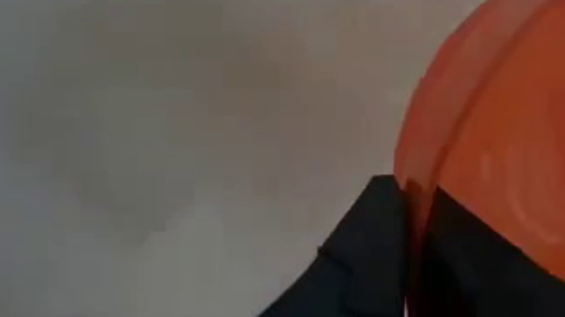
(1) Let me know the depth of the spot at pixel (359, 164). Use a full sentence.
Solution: The distance between the camera and the spot at pixel (359, 164) comes out to 7.9 in.
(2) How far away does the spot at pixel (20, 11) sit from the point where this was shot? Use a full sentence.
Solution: Measured from the camera, the spot at pixel (20, 11) is 6.4 in away.
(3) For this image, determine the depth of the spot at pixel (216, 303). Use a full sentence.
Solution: The distance between the camera and the spot at pixel (216, 303) comes out to 8.2 in.
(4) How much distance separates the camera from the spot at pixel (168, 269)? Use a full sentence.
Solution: The range from the camera to the spot at pixel (168, 269) is 7.8 in.
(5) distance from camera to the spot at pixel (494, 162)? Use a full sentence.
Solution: The distance between the camera and the spot at pixel (494, 162) comes out to 4.9 in.
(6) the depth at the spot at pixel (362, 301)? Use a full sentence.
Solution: The distance between the camera and the spot at pixel (362, 301) comes out to 2.5 in.
